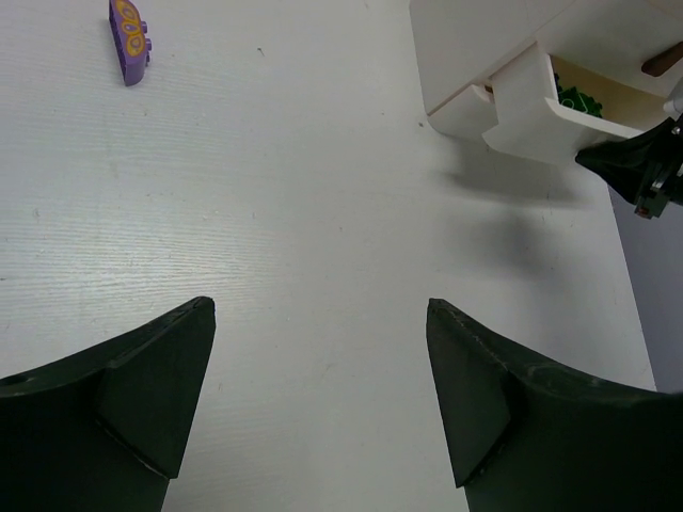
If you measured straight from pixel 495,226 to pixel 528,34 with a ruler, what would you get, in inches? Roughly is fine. 9 inches.
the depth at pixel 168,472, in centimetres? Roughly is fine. 11 centimetres.
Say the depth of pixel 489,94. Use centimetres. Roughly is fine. 45 centimetres.
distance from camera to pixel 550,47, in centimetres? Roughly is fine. 39 centimetres.
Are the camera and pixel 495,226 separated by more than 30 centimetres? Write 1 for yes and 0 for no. 1
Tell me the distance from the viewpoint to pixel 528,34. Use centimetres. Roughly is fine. 39 centimetres.
